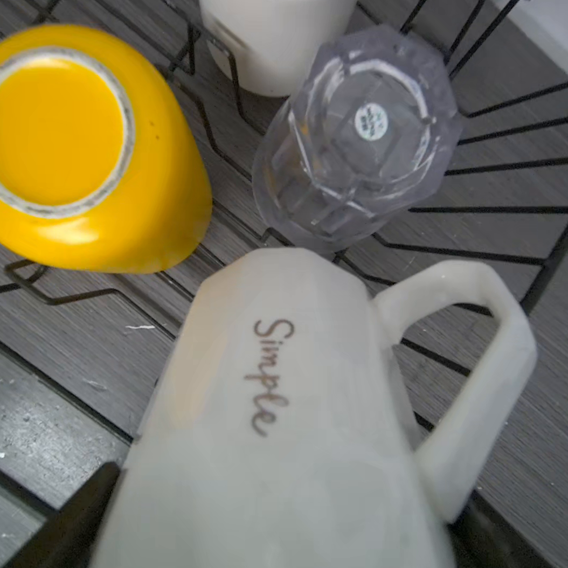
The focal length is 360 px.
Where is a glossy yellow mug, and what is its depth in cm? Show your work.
Position in the image: (64, 151)
Edges: (9, 248), (140, 56)
Apparent span = √((140 − 9)² + (248 − 56)²) = 232 px
Physical span ≈ 7.1 cm
Distance from the camera = focal length × physical span / apparent span = 360 × 7.1 / 232 = 11.0 cm
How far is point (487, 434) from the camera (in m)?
0.073
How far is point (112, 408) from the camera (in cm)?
23.1
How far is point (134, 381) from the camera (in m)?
0.232
